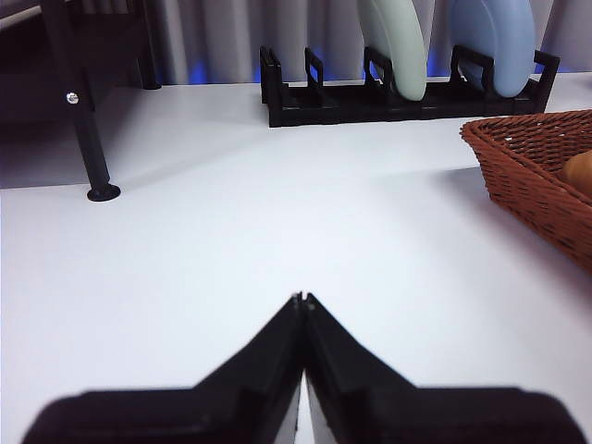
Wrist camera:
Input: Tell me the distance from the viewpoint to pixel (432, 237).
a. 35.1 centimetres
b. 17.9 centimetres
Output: a.
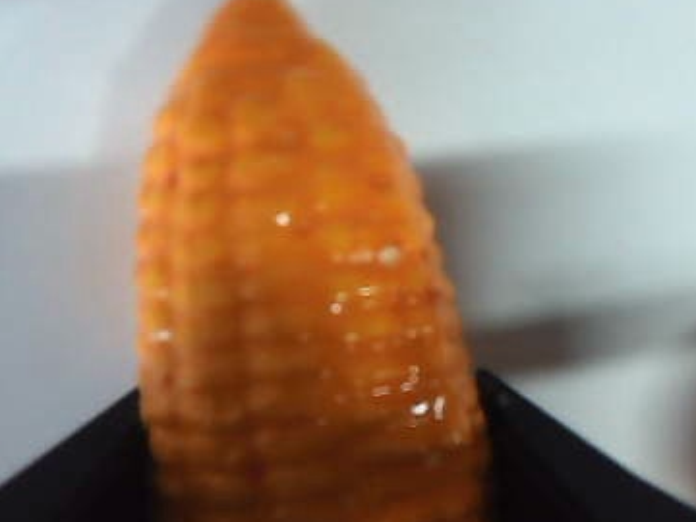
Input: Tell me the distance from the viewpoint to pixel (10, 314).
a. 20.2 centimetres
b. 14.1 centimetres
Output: b.
